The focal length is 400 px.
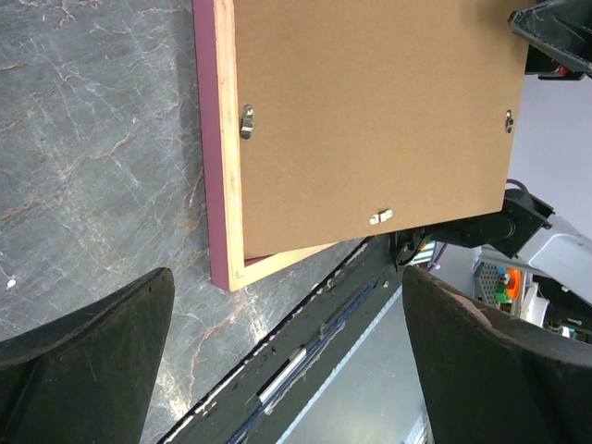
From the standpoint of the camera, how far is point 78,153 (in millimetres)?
206

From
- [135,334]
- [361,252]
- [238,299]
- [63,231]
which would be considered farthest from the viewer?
[361,252]

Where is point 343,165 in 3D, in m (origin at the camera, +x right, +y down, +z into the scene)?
(0.037, -0.044, 0.314)

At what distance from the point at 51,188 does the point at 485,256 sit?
88.3cm

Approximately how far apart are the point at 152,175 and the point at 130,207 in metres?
0.023

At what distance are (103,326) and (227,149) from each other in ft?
0.592

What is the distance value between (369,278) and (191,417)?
265mm

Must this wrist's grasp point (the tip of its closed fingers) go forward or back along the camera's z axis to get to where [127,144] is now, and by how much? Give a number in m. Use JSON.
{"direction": "forward", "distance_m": 0.076}

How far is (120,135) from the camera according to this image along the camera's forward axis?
0.221 meters

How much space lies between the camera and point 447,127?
0.355m

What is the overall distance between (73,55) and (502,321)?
0.709 ft

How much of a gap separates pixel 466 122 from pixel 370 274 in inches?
8.26

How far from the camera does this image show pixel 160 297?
5.18 inches

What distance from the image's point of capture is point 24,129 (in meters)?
0.185

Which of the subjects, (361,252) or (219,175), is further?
(361,252)

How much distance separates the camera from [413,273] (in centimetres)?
13.5

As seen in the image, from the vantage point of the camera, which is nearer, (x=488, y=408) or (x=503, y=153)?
(x=488, y=408)

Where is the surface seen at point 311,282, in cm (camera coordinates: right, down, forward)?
(1.5, 6.0, 39.6)

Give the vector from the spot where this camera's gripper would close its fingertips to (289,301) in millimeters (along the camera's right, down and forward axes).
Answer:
(-2, 55, 225)

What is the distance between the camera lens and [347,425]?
52.1cm

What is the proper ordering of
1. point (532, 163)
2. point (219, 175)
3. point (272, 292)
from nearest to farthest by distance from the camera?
point (219, 175) < point (272, 292) < point (532, 163)

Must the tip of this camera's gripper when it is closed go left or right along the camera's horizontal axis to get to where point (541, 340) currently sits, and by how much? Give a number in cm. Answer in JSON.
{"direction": "right", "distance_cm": 5.2}

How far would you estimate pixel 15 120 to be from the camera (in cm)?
18.2

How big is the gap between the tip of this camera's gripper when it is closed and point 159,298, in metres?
0.046

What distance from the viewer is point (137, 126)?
0.228 m

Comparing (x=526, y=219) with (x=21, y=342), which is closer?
(x=21, y=342)

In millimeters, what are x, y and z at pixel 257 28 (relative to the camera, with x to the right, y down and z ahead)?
(-25, -125, 258)
